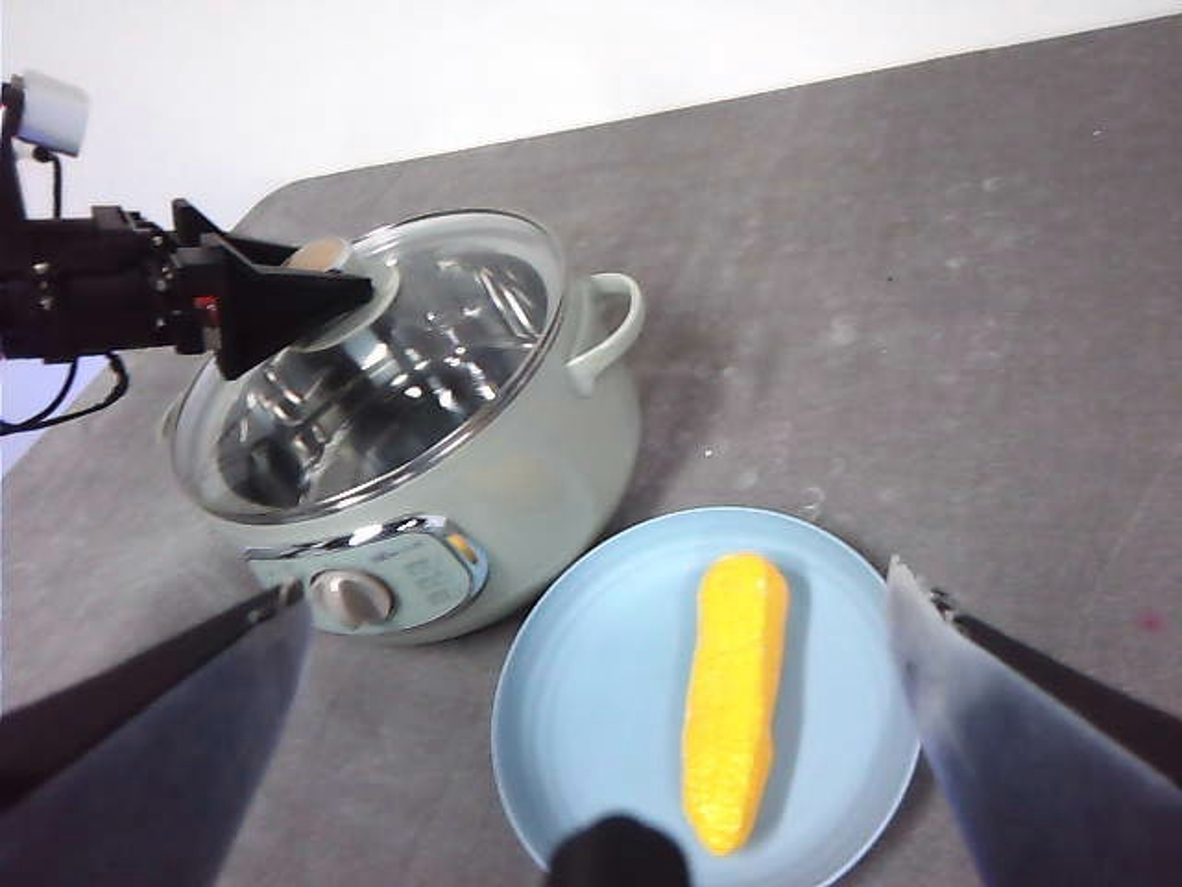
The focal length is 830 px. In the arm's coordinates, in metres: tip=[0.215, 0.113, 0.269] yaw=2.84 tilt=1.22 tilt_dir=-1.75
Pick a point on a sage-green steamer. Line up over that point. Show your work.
Sage-green steamer: at (538, 464)
Where the gripper would land: below the image
Gap right in the image ≈ -0.085 m
Gap up in the image ≈ 0.212 m
Image right, in the arm's axes = (cos(yaw), sin(yaw)) = (cos(2.84), sin(2.84)) = (-0.955, 0.297)
Image up, in the arm's axes = (-sin(yaw), cos(yaw)) = (-0.297, -0.955)
Move = gap right × image right + gap up × image up = -0.085 × (-0.955, 0.297) + 0.212 × (-0.297, -0.955) = (0.018, -0.228) m
Goal = tip + move = (0.215, 0.113) + (0.018, -0.228) = (0.233, -0.115) m
Length of the move = √(0.018² + (-0.228)²) = 0.229 m
Lined up before the move (within 0.02 m)? 0.229 ≥ 0.02, so no
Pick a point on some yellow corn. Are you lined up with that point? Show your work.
Yellow corn: at (737, 693)
Where the gripper would land: below the image
Gap right in the image ≈ -0.010 m
Gap up in the image ≈ 0.107 m
Image right, in the arm's axes = (cos(yaw), sin(yaw)) = (cos(2.84), sin(2.84)) = (-0.955, 0.297)
Image up, in the arm's axes = (-sin(yaw), cos(yaw)) = (-0.297, -0.955)
Move = gap right × image right + gap up × image up = -0.010 × (-0.955, 0.297) + 0.107 × (-0.297, -0.955) = (-0.022, -0.105) m
Goal = tip + move = (0.215, 0.113) + (-0.022, -0.105) = (0.193, 0.008) m
Length of the move = √((-0.022)² + (-0.105)²) = 0.107 m
Lined up (within 0.02 m)? 0.107 ≥ 0.02, so no
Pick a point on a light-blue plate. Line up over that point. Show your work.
Light-blue plate: at (591, 703)
Where the gripper would land: below the image
Gap right in the image ≈ -0.087 m
Gap up in the image ≈ 0.135 m
Image right, in the arm's axes = (cos(yaw), sin(yaw)) = (cos(2.84), sin(2.84)) = (-0.955, 0.297)
Image up, in the arm's axes = (-sin(yaw), cos(yaw)) = (-0.297, -0.955)
Move = gap right × image right + gap up × image up = -0.087 × (-0.955, 0.297) + 0.135 × (-0.297, -0.955) = (0.043, -0.155) m
Goal = tip + move = (0.215, 0.113) + (0.043, -0.155) = (0.258, -0.042) m
Length of the move = √(0.043² + (-0.155)²) = 0.161 m
Lined up before the move (within 0.02 m)? 0.161 ≥ 0.02, so no
